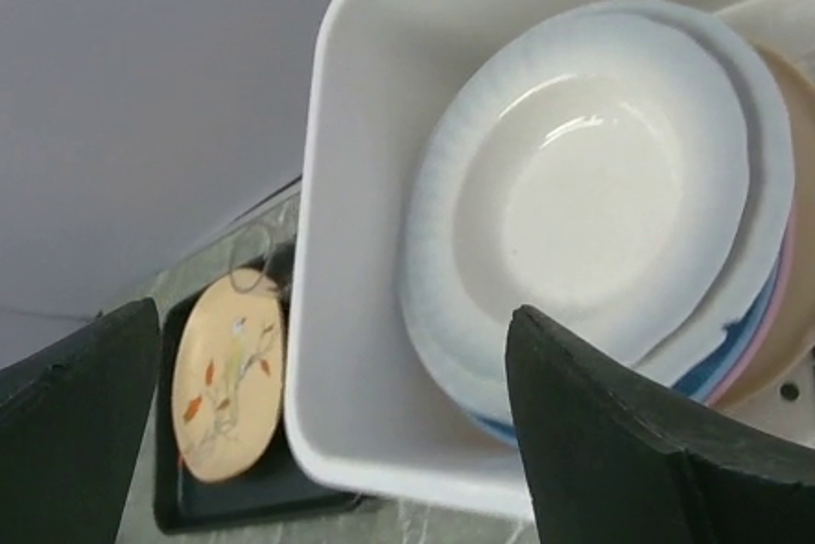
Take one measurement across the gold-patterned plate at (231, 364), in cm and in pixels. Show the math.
True size: about 19.3 cm
Opposite edges: (227, 277), (227, 478)
Size in the image = 478 - 277 = 201 px
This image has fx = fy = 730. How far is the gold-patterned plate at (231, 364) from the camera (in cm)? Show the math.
Distance = focal length * true size / size in the image = 730 * 19.3 / 201 = 70.1 cm
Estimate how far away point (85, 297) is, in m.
0.99
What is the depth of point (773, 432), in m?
0.34
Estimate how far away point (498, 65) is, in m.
0.40
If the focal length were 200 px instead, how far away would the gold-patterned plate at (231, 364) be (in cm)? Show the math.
Distance = focal length * true size / size in the image = 200 * 19.3 / 201 = 19.2 cm
